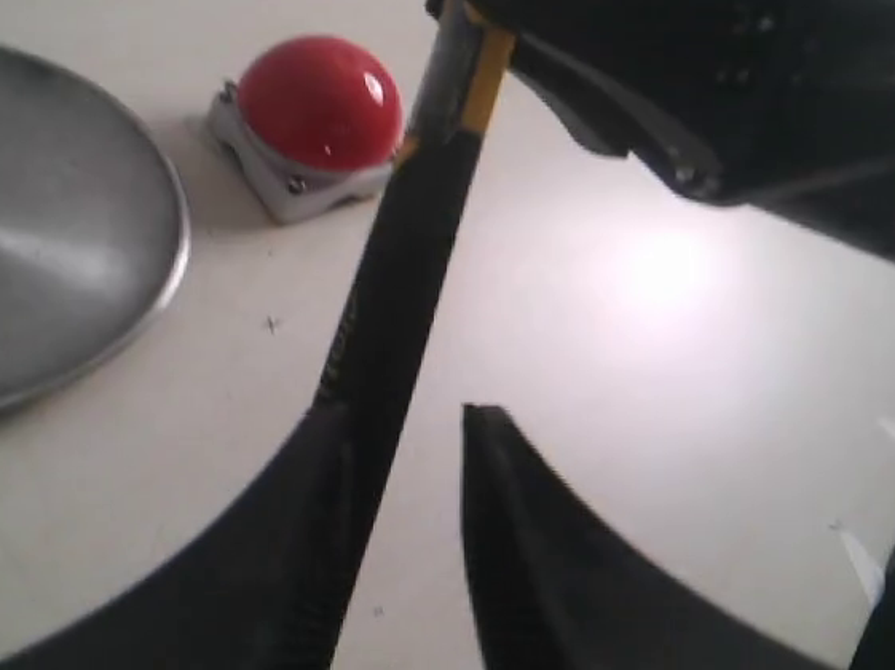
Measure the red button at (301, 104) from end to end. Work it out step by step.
True size ≈ 8.5 cm
Edges: (238, 104), (399, 104)
Size in pixels = 399 − 238 = 161 px
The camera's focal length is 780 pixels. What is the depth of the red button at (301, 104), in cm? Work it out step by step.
Depth = focal length × true size ÷ size in pixels = 780 × 8.5 ÷ 161 = 41.2 cm
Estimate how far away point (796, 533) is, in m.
0.446
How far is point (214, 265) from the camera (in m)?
0.386
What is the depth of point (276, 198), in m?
0.409
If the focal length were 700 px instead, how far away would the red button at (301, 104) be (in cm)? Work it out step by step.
Depth = focal length × true size ÷ size in pixels = 700 × 8.5 ÷ 161 = 37.0 cm
